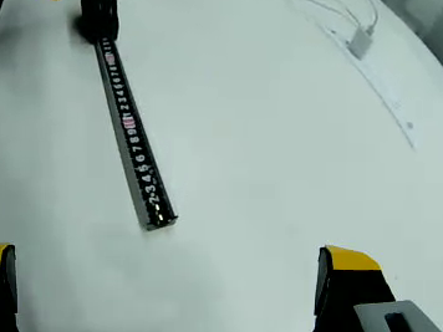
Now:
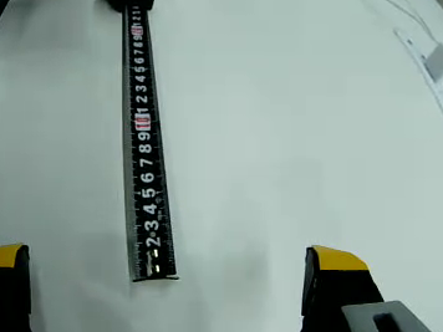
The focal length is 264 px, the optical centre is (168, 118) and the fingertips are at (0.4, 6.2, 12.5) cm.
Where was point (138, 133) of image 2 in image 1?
[127, 130]
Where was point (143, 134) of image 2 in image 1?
[131, 131]
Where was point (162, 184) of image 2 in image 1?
[151, 160]
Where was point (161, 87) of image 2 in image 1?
[135, 98]
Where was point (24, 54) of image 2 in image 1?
[15, 81]
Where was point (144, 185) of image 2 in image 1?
[139, 163]
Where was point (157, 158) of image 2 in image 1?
[144, 144]
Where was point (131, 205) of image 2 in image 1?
[134, 184]
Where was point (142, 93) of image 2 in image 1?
[124, 103]
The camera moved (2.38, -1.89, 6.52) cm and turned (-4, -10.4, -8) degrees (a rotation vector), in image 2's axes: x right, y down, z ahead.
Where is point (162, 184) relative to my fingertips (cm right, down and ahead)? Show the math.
Match in image 1: (151, 160)
Lens distortion: small
Corrected for the turn = (151, 160) rotated by (4, 10.4, 8) degrees = (194, 142)
Parallax in y = 142 - 184 = -42 px
Pixels from centre = 142 - 118 = 24 px
Depth = (focal length * move down - pixels from centre * move ahead) / parallax = (264 * (-1.89) - 24 * 6.52) / (-42) = (-498.96 - 156.48) / (-42) = -655.44 / (-42) = 15.6 cm
Right of the camera = (x - centre x) * depth / focal length = (162 - 168) * 15.6 / 264 = -0.4 cm
Down from the camera = (y - centre y) * depth / focal length = (184 - 118) * 15.6 / 264 = 3.9 cm
Offset = (right, down, depth) - fingertips = (-0.4, 3.9, 15.6) - (0.4, 6.2, 12.5) = (-0.8, -2.3, 3.1) cm
Between the fingers? no
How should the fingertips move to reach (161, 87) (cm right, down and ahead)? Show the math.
Match in image 1: (135, 98)
Lens distortion: small
Corrected for the turn = (135, 98) rotated by (4, 10.4, 8) degrees = (187, 78)
Parallax in x = 187 - 161 = 26 px
Pixels from centre = 187 - 168 = 19 px
Depth = (focal length * move right - pixels from centre * move ahead) / parallax = (264 * 2.38 - 19 * 6.52) / 26 = (628.32 - 123.88) / 26 = 504.44 / 26 = 19.4 cm
Right of the camera = (x - centre x) * depth / focal length = (161 - 168) * 19.4 / 264 = -0.5 cm
Down from the camera = (y - centre y) * depth / focal length = (87 - 118) * 19.4 / 264 = -2.3 cm
Offset = (right, down, depth) - fingertips = (-0.5, -2.3, 19.4) - (0.4, 6.2, 12.5) = (-0.9, -8.5, 6.9) cm
Between the fingers? no
